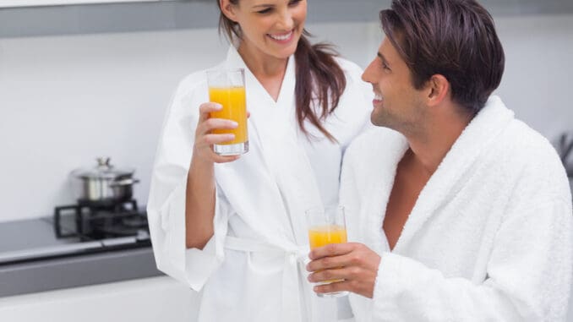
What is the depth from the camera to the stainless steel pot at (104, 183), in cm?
312.1
